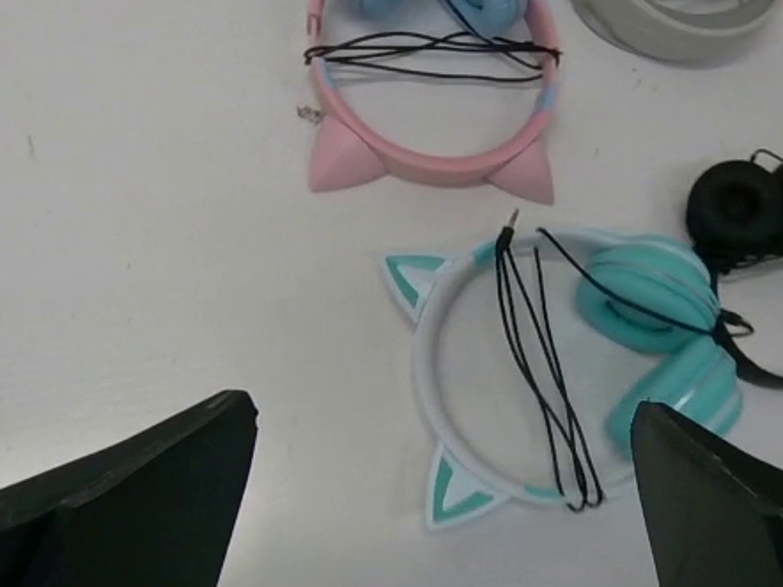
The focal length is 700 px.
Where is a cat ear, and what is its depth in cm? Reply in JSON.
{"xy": [461, 499], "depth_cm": 39.7}
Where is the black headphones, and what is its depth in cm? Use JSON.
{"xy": [753, 215], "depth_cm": 49.1}
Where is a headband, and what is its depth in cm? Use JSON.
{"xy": [351, 156], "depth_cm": 44.8}
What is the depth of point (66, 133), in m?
0.419
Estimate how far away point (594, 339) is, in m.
0.477
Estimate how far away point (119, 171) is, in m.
0.421
